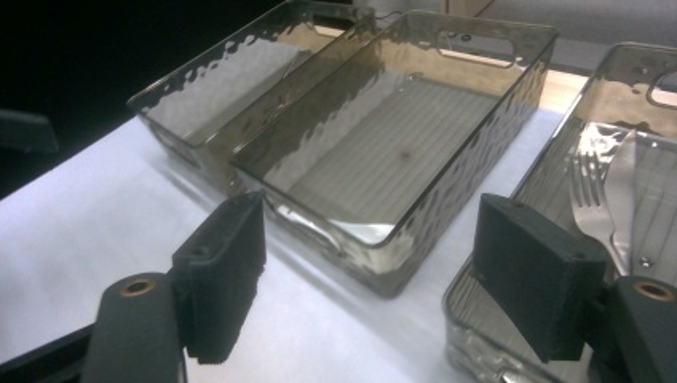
The depth of the fork at [588, 181] is 27.7 cm.
Relative to the camera, the point at [80, 109] sits at a depth of 50.9 cm.
The fork at [588, 181] and the point at [117, 160] are 51.4 cm apart.
Measured in 3D, the distance from the knife at [626, 192] to the point at [629, 94] is 8.5 cm.
The knife at [626, 192] lies at roughly 26.3 cm from the camera.
The point at [403, 222] has a depth from the camera of 20.1 cm.
The point at [629, 94] appears at a camera distance of 28.4 cm.
